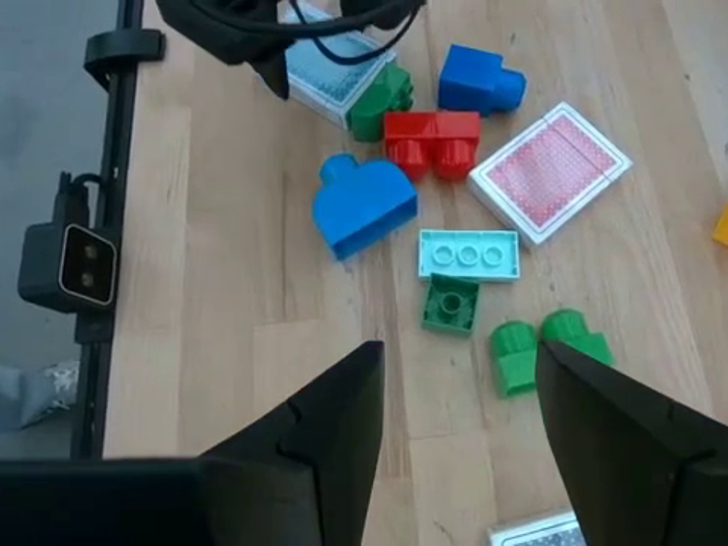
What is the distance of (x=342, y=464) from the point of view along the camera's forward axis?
0.069 meters

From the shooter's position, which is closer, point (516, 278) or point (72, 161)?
point (516, 278)

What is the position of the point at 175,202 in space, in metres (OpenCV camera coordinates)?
(-0.130, -0.049, 0.355)

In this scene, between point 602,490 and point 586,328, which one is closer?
point 602,490

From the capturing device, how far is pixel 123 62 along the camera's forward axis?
1.291 ft

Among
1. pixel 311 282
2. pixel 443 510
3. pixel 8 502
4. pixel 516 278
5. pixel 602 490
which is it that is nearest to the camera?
pixel 8 502

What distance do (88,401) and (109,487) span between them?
1.065ft

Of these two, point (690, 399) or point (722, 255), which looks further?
point (722, 255)

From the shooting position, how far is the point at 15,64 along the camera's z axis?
1.449 metres

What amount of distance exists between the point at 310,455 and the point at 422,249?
26.1 cm

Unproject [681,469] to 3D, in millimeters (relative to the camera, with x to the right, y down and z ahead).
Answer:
(37, 23, 53)

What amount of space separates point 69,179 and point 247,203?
109 mm

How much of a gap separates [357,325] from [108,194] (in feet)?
0.661

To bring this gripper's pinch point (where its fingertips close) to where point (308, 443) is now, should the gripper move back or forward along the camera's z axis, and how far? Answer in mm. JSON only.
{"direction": "back", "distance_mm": 45}

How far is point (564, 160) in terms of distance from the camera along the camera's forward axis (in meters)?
0.316

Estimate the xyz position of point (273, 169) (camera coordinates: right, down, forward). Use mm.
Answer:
(-63, -74, 355)

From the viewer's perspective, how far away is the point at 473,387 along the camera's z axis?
0.967 ft

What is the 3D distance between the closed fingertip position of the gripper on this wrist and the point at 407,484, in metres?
0.204

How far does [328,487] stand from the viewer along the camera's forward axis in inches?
2.48

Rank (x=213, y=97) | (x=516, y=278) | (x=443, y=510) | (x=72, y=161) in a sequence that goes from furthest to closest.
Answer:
(x=72, y=161), (x=213, y=97), (x=516, y=278), (x=443, y=510)

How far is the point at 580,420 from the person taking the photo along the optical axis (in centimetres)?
7.9

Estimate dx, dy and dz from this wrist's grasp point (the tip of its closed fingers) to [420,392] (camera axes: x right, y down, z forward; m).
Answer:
(0.014, 0.054, 0.190)

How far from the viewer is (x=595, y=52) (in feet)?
1.180

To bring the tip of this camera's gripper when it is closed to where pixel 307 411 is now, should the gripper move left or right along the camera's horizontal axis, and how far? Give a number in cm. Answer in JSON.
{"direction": "left", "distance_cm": 2.9}

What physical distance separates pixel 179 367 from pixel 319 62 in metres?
0.231

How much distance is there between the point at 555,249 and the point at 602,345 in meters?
0.076

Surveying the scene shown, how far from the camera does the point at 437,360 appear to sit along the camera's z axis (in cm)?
30.2
